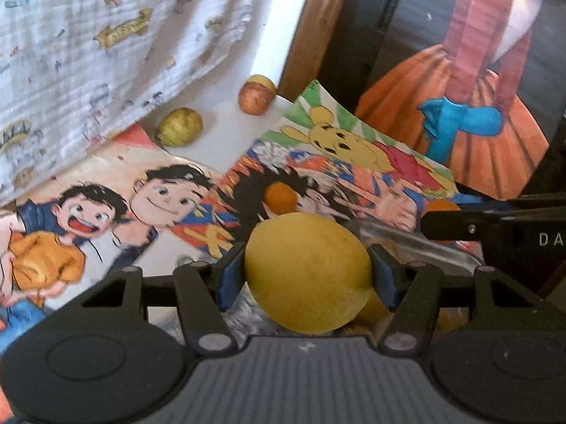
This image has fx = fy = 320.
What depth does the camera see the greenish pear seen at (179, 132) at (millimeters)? About 384 mm.
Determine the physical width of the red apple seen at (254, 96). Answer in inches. About 2.5 in.
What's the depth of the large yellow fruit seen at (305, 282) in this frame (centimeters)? About 11.7 cm.
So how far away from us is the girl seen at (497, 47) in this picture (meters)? About 0.701 m.
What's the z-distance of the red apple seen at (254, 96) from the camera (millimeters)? About 561 mm.
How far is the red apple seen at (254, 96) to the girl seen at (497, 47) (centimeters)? About 65.9 cm.
